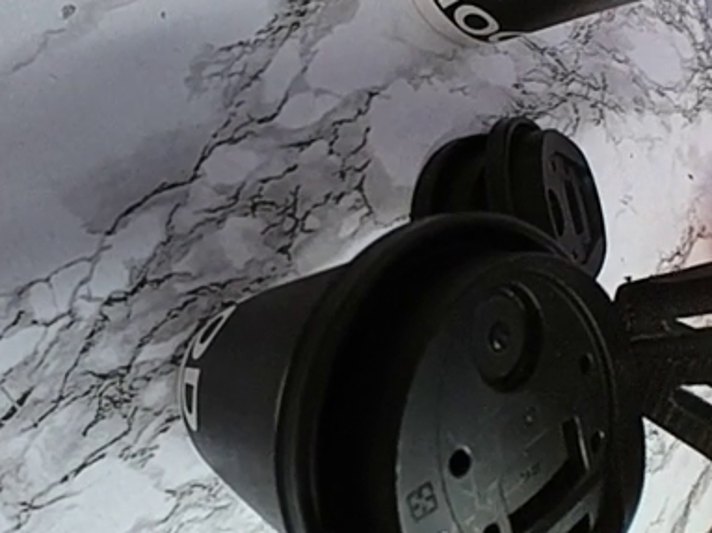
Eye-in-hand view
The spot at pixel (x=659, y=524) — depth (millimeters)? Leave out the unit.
350
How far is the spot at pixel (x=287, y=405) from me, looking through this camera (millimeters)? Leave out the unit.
97
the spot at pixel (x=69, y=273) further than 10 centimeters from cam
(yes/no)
Yes
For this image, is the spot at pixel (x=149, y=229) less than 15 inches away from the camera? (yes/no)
Yes
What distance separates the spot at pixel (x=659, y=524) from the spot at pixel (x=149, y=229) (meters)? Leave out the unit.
0.353
